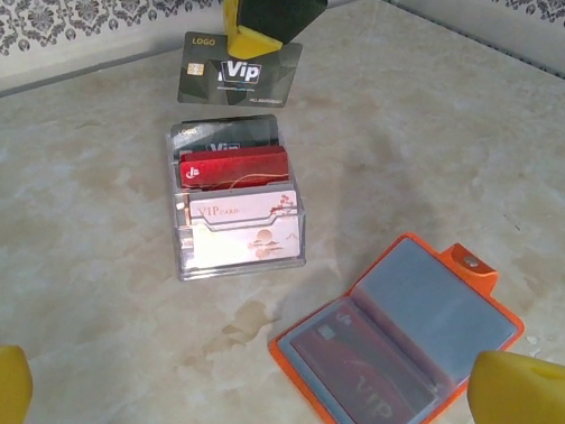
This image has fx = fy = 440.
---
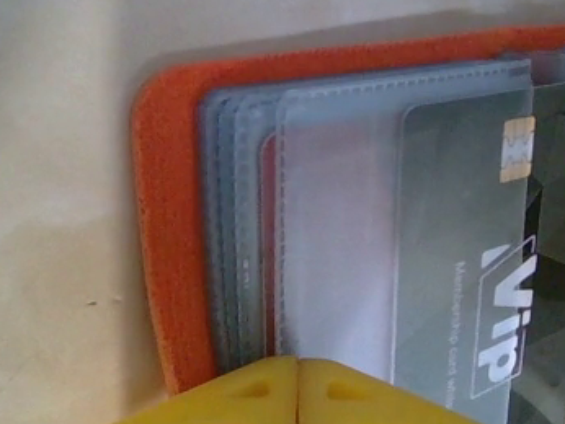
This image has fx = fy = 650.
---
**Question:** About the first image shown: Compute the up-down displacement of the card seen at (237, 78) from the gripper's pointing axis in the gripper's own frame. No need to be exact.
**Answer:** up 2 centimetres

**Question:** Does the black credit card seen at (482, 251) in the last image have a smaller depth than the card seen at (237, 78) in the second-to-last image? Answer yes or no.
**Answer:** yes

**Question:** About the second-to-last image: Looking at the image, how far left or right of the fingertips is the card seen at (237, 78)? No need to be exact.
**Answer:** left 1 centimetre

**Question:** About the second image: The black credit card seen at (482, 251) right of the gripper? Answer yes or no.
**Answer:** yes

